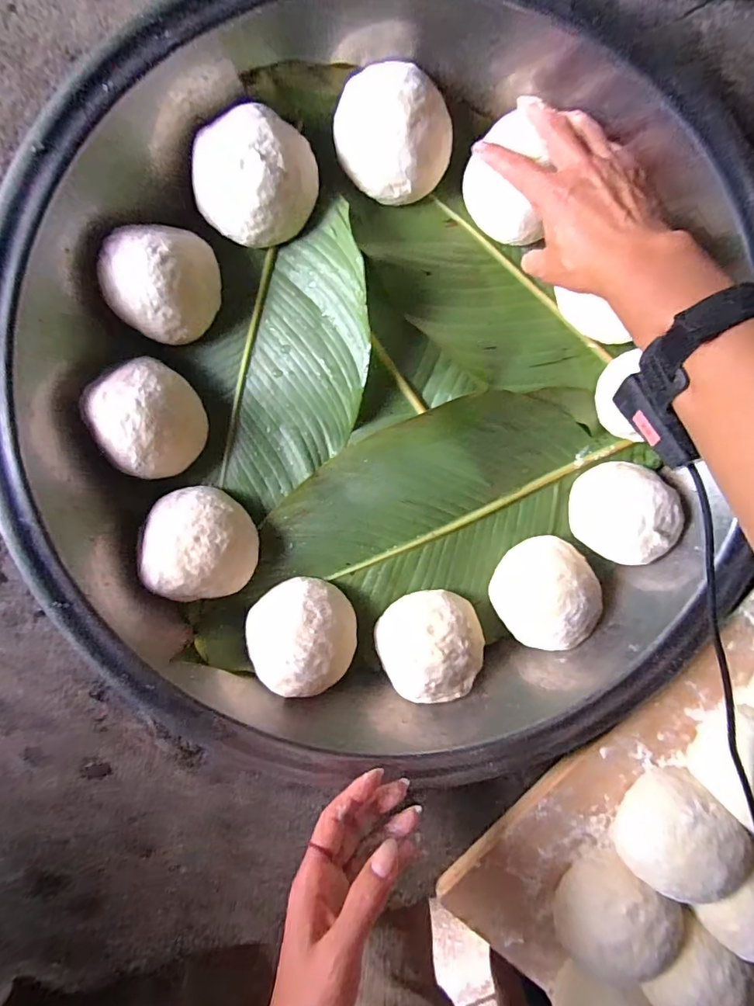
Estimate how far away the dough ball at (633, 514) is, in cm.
41.2
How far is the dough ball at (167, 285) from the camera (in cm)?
38.4
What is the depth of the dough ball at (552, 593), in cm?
42.2
